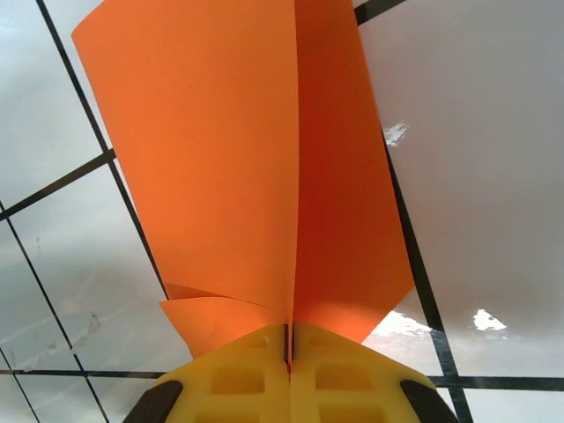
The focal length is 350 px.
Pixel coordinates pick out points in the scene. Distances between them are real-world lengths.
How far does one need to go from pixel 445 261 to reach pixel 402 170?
0.085ft

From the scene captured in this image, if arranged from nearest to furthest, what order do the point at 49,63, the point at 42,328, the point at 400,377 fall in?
the point at 400,377
the point at 49,63
the point at 42,328

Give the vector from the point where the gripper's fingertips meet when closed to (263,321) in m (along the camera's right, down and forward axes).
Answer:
(-0.009, 0.003, 0.029)

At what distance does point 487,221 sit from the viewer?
82 mm

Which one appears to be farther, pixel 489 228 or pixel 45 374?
pixel 45 374

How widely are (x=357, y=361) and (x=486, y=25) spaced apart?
0.242 ft

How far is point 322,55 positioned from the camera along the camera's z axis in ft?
0.277

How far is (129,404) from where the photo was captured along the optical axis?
0.620 ft

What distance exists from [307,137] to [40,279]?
0.182m

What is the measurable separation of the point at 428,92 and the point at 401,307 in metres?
0.058

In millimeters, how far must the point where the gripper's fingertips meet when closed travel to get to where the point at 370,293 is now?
27

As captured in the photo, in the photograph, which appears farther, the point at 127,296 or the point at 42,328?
the point at 42,328

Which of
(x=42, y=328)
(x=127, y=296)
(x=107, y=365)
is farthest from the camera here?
(x=42, y=328)

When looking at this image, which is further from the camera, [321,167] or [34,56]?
[34,56]

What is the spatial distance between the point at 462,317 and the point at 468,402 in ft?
0.089

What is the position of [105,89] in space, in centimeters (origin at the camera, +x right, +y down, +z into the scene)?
(-6.2, -4.4, 12.2)

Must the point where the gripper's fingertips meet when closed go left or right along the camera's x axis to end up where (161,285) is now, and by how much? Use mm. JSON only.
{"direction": "left", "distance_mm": 52}

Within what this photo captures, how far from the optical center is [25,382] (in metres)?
0.248

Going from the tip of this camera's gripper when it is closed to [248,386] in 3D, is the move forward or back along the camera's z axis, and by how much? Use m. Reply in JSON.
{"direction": "back", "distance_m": 0.021}

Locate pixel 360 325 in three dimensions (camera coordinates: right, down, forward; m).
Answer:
(0.024, 0.033, 0.104)

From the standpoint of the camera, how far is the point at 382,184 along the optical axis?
8.9cm

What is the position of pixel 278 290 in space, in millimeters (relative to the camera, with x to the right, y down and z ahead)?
(-1, 25, 115)

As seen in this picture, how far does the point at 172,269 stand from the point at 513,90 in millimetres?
121

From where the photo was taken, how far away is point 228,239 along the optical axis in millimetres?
117

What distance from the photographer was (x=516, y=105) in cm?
7.3

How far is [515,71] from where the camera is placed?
0.071 m

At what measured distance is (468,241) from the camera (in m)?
0.085
